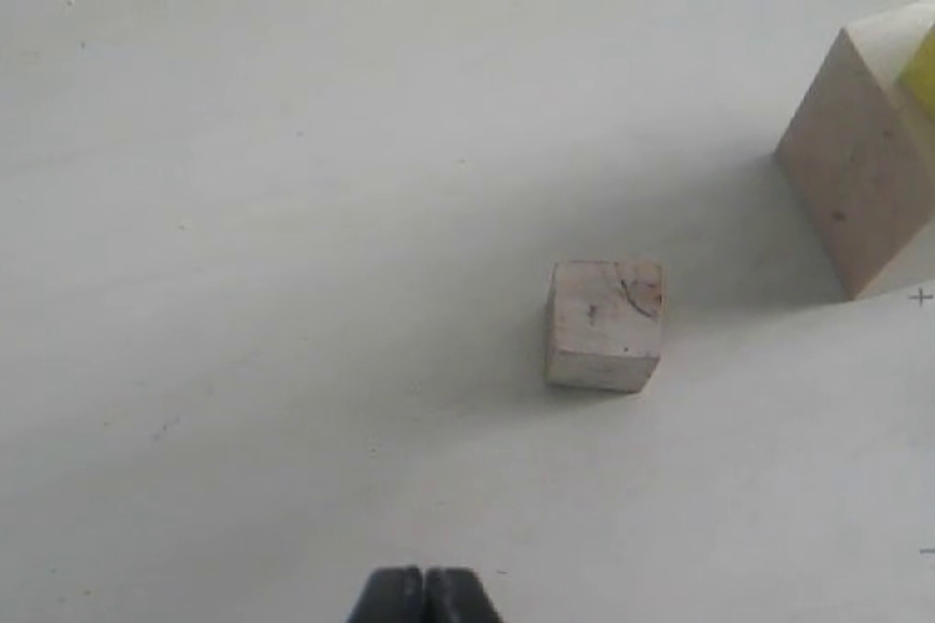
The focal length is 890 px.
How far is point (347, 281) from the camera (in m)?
0.39
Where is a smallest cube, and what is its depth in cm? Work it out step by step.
Position in the image: (604, 336)
Endpoints: (601, 389), (607, 264)
Apparent span = √((607 - 601)² + (389 - 264)²) = 125 px
Real span ≈ 5.0 cm
Depth = focal length · real span / apparent span = 890 · 5.0 / 125 = 35.6 cm
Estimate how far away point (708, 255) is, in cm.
38.8
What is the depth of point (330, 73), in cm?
43.1
